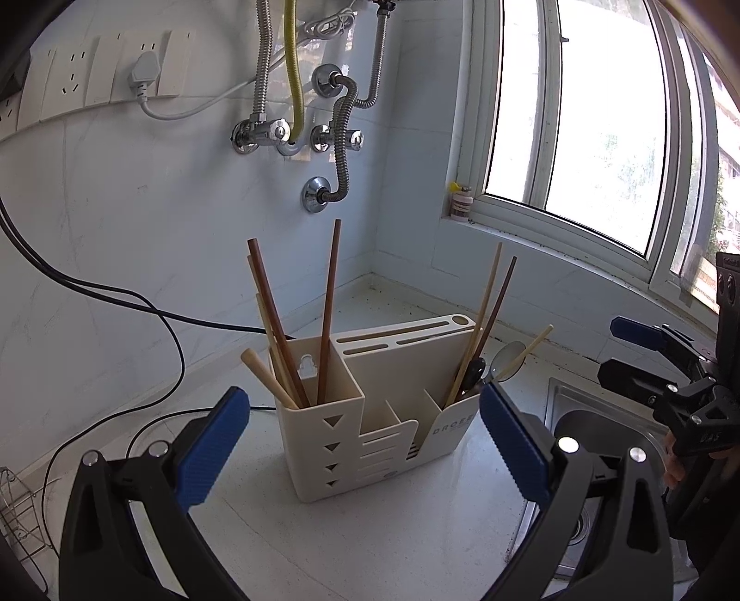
Which is closest to the camera between the spot at pixel <489, 349> and the spot at pixel <514, 386>?
Answer:
The spot at pixel <514, 386>.
In the actual world, the spot at pixel <442, 210> is how far from the spot at pixel <263, 233> (meters)?
Answer:
Roughly 0.369 metres.
Along the viewing direction, how far away is the spot at pixel <263, 233> (meters)?
Answer:
Roughly 0.398 metres.
The spot at pixel <357, 173> and the spot at pixel <183, 325>: which one is nearer to the camera?
Answer:
The spot at pixel <183, 325>.
